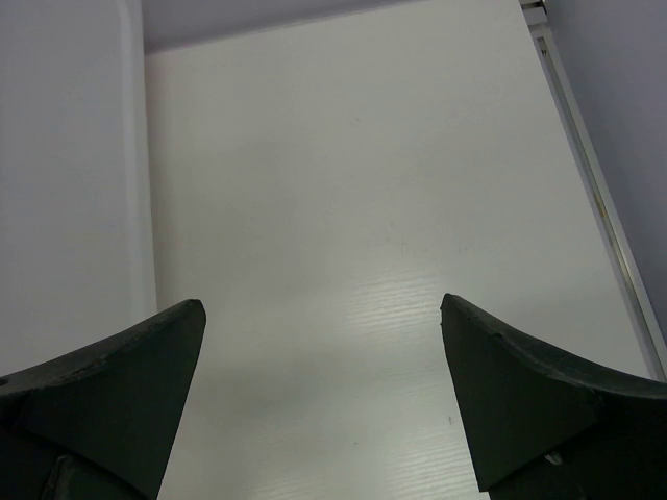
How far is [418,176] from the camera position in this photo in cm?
44.1

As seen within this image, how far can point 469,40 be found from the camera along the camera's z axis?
1.559 feet

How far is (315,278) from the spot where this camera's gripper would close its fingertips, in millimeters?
271

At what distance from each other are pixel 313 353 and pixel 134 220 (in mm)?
206

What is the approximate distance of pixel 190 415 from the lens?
0.392 meters

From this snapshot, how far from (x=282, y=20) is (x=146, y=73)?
17.2 cm

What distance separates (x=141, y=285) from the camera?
35.1 centimetres

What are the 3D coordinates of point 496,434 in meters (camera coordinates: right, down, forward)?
(0.039, 0.044, 0.098)

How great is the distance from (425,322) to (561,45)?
0.361 metres

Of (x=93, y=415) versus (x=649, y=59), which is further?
(x=649, y=59)

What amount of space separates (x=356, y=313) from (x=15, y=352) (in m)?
0.287

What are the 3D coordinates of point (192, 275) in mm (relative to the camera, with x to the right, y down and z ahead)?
(-147, 23, 423)

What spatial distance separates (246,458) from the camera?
0.382m

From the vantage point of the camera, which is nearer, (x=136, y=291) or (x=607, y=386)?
(x=607, y=386)

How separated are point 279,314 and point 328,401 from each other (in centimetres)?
9.7

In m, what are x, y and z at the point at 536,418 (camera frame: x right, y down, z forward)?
(0.038, 0.032, 0.078)

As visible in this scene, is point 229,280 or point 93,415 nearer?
point 93,415

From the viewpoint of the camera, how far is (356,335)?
406 millimetres

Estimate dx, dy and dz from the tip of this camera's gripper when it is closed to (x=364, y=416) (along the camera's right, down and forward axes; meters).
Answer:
(0.032, 0.135, 0.239)

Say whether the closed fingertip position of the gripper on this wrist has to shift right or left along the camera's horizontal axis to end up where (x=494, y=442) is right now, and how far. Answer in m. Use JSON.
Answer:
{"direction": "right", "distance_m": 0.044}

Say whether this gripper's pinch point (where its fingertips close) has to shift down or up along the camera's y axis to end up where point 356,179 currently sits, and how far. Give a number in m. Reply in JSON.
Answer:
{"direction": "up", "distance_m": 0.098}

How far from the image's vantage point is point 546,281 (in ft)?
1.346

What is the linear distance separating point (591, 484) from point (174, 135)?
482 millimetres

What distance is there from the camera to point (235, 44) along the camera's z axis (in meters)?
0.483

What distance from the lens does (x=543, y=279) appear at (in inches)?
16.16
